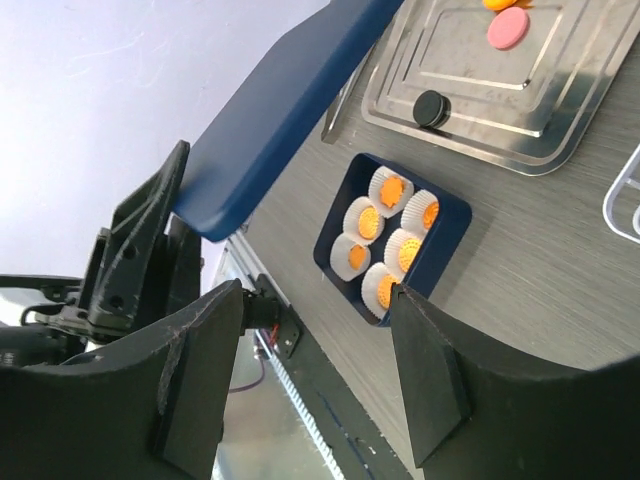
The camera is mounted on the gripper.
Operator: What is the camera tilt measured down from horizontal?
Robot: 36°
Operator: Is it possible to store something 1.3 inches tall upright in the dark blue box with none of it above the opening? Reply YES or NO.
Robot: YES
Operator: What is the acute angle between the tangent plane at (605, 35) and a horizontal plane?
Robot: 0°
